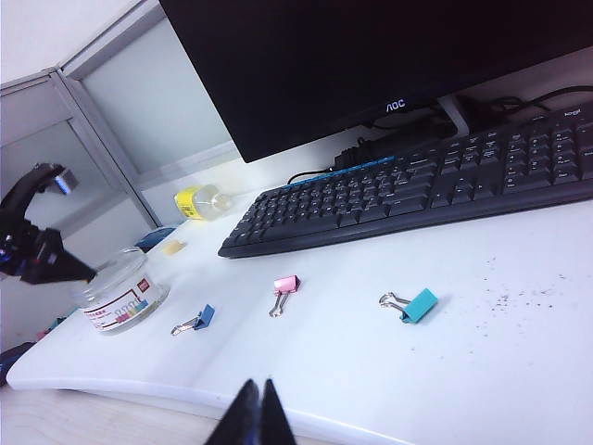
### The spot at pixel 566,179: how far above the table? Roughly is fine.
19 millimetres

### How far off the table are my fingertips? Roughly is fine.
141 millimetres

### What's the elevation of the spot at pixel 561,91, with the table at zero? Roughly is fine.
22 millimetres

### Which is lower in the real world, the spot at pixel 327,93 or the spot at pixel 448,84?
the spot at pixel 448,84

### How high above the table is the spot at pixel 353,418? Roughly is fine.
0 millimetres

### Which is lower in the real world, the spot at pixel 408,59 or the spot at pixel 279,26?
the spot at pixel 408,59

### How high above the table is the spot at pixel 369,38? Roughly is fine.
170 millimetres

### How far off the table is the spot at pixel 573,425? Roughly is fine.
0 millimetres

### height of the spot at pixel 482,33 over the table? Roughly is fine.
130 millimetres

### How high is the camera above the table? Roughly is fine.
202 millimetres

